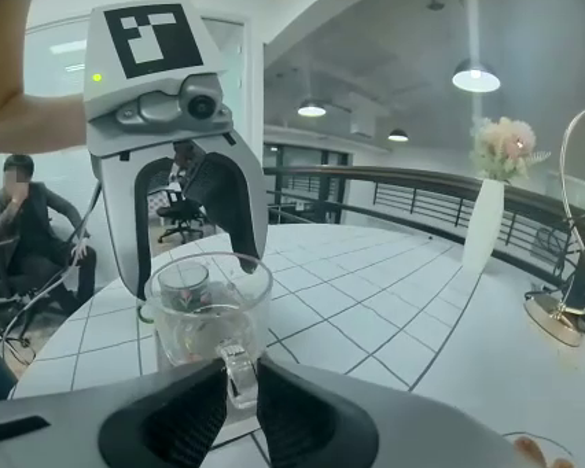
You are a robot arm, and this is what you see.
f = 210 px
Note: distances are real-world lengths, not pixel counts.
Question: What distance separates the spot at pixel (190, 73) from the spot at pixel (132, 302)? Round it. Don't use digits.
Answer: Twenty-seven centimetres.

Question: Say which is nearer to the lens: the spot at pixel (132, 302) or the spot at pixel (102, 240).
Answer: The spot at pixel (132, 302).

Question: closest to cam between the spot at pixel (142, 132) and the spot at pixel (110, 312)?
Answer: The spot at pixel (142, 132).

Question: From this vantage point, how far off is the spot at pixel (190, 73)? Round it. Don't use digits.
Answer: Ten centimetres.

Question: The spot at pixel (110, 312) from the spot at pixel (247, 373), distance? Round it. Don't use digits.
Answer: Twenty-three centimetres.

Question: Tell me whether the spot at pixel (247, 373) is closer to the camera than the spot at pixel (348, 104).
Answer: Yes.

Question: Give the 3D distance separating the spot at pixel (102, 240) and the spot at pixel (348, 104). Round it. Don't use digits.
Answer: Four hundred eighty-eight centimetres.

